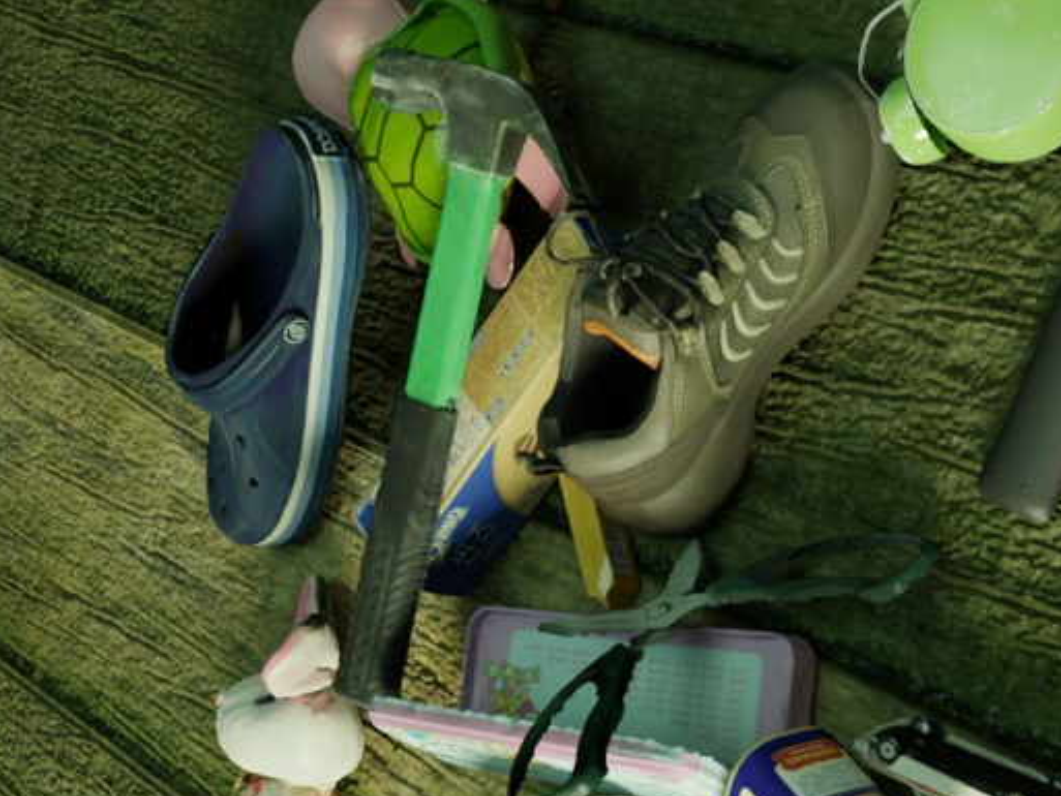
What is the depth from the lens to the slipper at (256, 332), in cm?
104.1
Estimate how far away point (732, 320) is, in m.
0.803
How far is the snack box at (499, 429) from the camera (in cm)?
97.0
